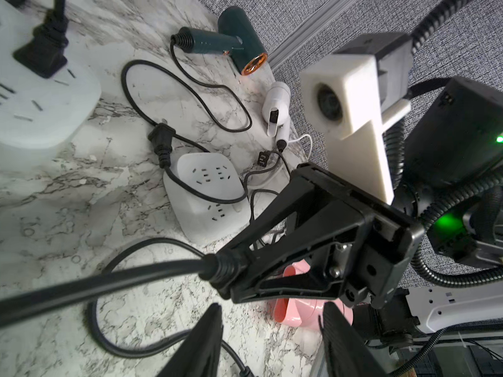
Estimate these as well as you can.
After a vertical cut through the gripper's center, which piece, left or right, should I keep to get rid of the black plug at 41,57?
Right
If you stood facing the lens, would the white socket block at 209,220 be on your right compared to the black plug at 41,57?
No
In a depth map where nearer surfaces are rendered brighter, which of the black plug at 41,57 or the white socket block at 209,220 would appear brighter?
The black plug
